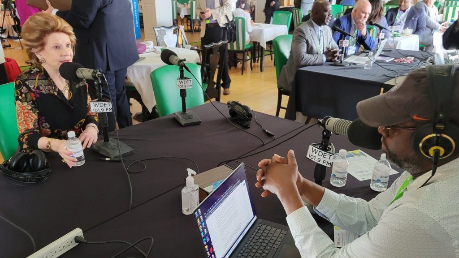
1. whether the document on table @ (362,165) is farther from the viewer than the microphone @ (353,131)
yes
2. Do you think the hand sanitizer bottle @ (190,194) or the spot at (293,218) is closer to the camera? Reply in plain English.
Pretty sure it's the spot at (293,218).
3. Give me the depth of the laptop keyboard @ (262,242). Reply in plain English.
134 cm.
4. the spot at (452,146) vs the spot at (196,157), which is further away
Reply in plain English.
The spot at (196,157), I'd say.
5. Tell me the distance from the viewpoint to the spot at (113,182). Reply in plain English.
165 cm or so.
6. Say how far the spot at (452,146) is from the microphone @ (353,131). Reply in plain English.
Around 32 cm.
7. How far off is the hand sanitizer bottle @ (190,194) from the document on table @ (362,165)? Reply in plain English.
Roughly 78 cm.
